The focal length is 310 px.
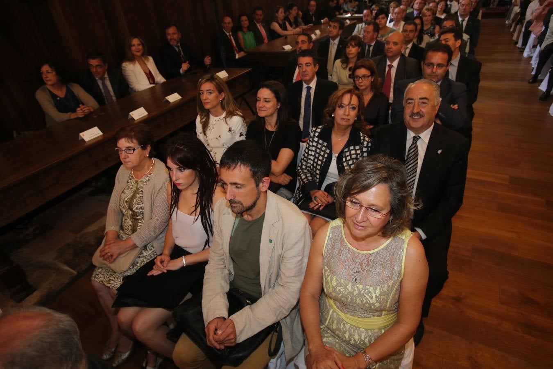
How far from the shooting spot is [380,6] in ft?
26.0

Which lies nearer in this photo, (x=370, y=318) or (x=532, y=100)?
(x=370, y=318)

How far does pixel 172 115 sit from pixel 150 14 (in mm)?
3039

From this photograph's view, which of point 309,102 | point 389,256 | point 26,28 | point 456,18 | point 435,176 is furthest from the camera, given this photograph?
point 456,18

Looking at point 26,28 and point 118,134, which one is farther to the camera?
point 26,28

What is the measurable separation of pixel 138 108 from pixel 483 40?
11.2 m

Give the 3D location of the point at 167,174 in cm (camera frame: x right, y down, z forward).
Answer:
(-72, -6, 209)

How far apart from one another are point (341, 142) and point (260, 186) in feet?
3.32

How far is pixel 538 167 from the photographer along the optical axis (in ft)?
11.5

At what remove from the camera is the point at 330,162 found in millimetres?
2324

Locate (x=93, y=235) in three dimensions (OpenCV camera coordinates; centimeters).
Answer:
(-184, 51, 316)

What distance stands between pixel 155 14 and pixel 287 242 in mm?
5654

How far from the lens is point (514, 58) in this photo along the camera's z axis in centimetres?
783

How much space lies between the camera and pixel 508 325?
1.98 metres

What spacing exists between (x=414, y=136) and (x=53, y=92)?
3.99 metres

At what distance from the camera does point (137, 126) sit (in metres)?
2.08

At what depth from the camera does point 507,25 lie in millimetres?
11836

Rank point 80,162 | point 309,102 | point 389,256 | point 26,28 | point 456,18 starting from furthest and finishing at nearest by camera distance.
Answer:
1. point 456,18
2. point 26,28
3. point 309,102
4. point 80,162
5. point 389,256

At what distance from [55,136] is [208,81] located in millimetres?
1565

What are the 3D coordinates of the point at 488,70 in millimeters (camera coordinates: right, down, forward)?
(4795, -2580, 7094)

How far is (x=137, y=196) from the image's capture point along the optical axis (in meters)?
2.09

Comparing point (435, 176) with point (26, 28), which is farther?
point (26, 28)

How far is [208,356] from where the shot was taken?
1542mm
